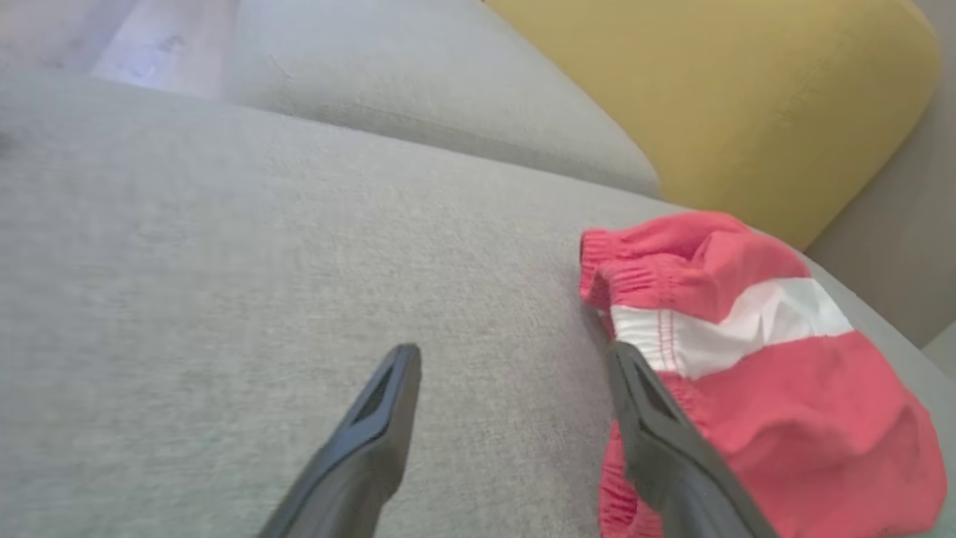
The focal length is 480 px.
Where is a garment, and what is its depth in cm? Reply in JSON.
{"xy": [791, 395], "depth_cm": 18.7}
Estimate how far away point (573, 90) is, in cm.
82.2
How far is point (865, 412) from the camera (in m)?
0.208
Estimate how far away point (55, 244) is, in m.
0.147
